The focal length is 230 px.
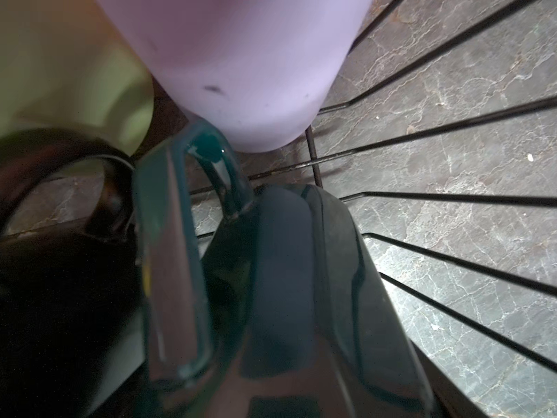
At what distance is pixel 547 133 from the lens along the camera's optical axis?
168mm

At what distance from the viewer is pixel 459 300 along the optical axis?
18.3cm

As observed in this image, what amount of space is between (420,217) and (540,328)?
14.4 centimetres

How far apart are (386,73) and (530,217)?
0.504 feet

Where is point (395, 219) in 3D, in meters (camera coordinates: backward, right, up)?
(-0.171, 0.086, -0.007)

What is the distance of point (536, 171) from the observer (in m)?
0.171

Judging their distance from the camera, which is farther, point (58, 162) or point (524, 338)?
point (524, 338)

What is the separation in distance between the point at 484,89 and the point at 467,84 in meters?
0.013

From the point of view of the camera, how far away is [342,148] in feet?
0.531

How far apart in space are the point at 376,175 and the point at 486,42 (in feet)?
0.369

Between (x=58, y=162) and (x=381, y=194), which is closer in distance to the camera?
(x=58, y=162)

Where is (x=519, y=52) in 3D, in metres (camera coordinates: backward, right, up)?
(-0.159, 0.168, 0.102)

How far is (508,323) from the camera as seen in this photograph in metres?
0.188

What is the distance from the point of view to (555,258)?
182mm

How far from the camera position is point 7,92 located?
6.4 cm

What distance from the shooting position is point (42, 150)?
0.219ft

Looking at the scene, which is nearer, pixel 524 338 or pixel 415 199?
pixel 415 199
